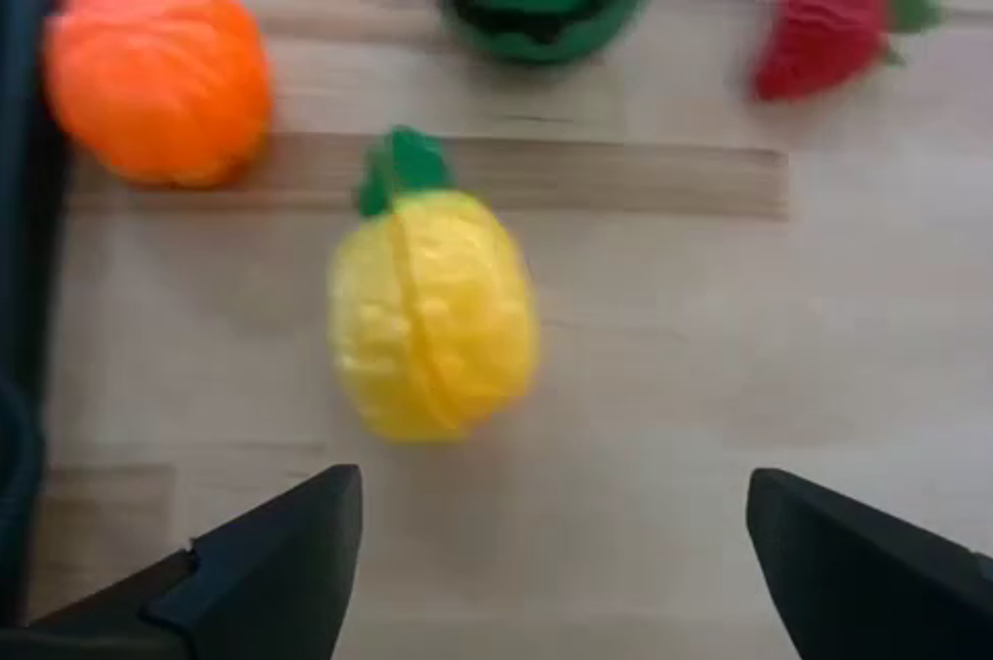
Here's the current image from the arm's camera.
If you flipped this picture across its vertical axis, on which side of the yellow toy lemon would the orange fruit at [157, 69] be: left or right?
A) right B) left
A) right
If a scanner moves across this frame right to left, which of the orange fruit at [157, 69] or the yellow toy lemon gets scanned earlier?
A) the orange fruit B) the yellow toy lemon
B) the yellow toy lemon
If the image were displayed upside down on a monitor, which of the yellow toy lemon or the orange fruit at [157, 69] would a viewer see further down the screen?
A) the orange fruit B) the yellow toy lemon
A) the orange fruit
